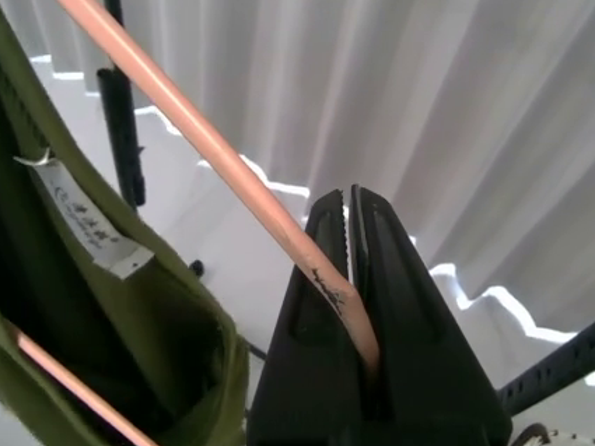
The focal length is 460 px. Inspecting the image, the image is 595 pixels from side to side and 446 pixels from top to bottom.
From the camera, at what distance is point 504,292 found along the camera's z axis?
4.560 feet

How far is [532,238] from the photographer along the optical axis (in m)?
1.171

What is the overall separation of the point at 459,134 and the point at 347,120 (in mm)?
311

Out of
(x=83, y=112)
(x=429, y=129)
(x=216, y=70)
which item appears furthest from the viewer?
(x=83, y=112)

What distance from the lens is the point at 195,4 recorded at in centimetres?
126.3

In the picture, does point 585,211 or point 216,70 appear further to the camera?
point 216,70

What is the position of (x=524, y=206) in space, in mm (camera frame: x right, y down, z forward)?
(583, -43, 1137)

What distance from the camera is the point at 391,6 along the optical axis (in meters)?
1.003

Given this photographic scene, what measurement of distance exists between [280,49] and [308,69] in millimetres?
94

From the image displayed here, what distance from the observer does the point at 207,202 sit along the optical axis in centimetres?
151.0

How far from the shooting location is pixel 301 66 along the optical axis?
1.232m

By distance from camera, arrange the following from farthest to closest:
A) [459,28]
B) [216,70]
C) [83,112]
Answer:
[83,112] → [216,70] → [459,28]

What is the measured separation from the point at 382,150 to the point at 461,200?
258 millimetres

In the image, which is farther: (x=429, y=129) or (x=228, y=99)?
(x=228, y=99)

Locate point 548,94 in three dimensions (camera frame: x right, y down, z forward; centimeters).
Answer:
(54.0, -27.8, 94.6)

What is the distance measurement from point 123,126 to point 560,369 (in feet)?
2.364

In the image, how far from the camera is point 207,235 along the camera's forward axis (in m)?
1.428

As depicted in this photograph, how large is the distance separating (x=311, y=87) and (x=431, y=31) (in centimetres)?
37.9

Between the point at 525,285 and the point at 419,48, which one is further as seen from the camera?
the point at 525,285

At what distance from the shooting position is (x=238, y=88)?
140.0 centimetres

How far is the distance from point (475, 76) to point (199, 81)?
843 mm

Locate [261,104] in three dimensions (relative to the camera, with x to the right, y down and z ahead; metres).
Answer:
(-0.112, -0.370, 1.397)

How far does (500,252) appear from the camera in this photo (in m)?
1.249
